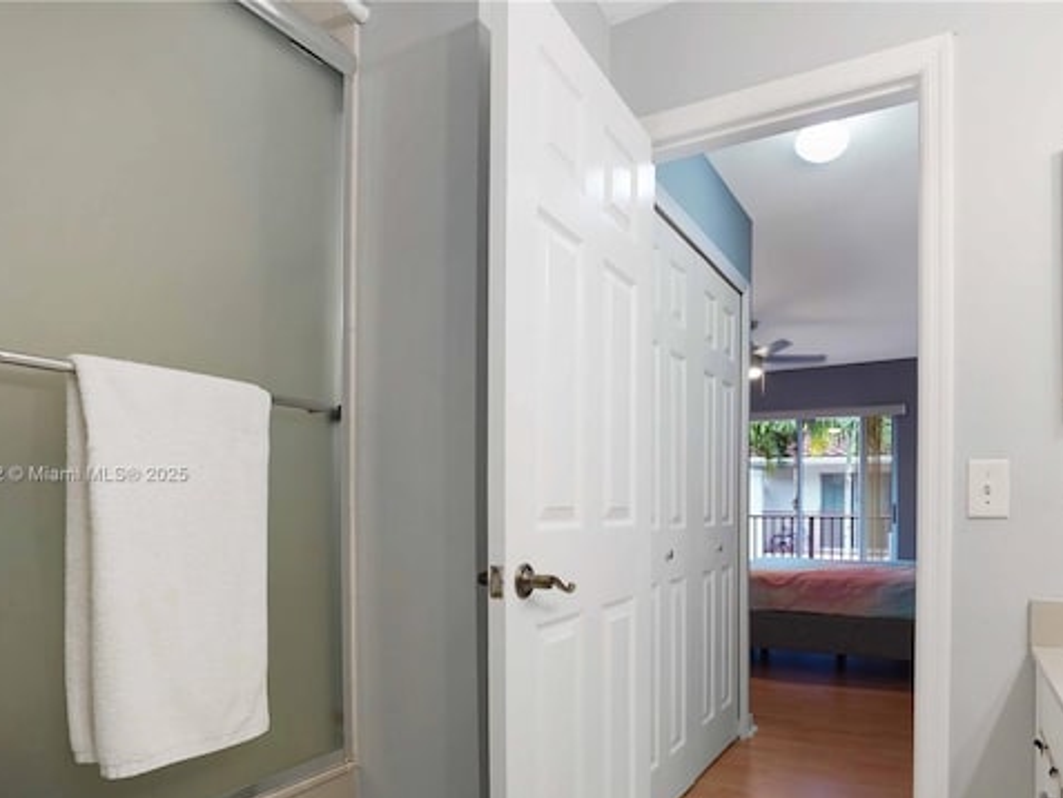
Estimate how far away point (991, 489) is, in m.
1.486
